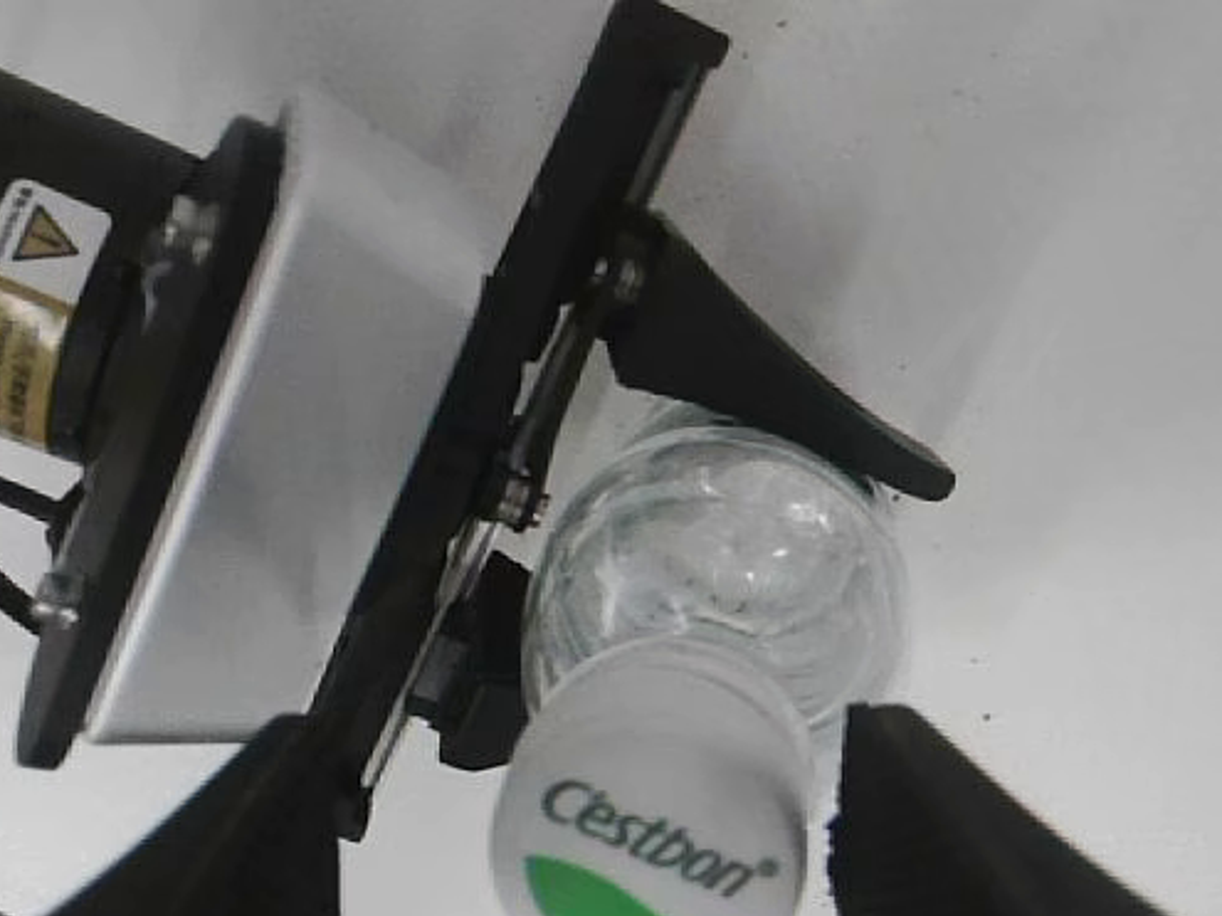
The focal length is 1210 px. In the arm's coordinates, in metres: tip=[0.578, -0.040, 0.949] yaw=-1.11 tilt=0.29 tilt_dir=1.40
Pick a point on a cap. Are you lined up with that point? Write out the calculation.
Cap: pixel (650, 853)
Going straight down, the gripper lands at: (589, 801)
Offset right in the image ~ 0.006 m
Offset up in the image ~ -0.003 m
Image right, in the arm's axes = (cos(yaw), sin(yaw)) = (cos(-1.11), sin(-1.11)) = (0.445, -0.896)
Image up, in the arm's axes = (-sin(yaw), cos(yaw)) = (0.896, 0.445)
Move = offset right * image right + offset up * image up = 0.006 * (0.445, -0.896) + (-0.003) * (0.896, 0.445) = (0.000, -0.007) m
Goal = tip + move = (0.578, -0.040) + (0.000, -0.007) = (0.578, -0.047) m
Distance to move = sqrt(0.000**2 + (-0.007)**2) = 0.007 m
Lined up (within 0.02 m)? 0.007 < 0.02, so yes
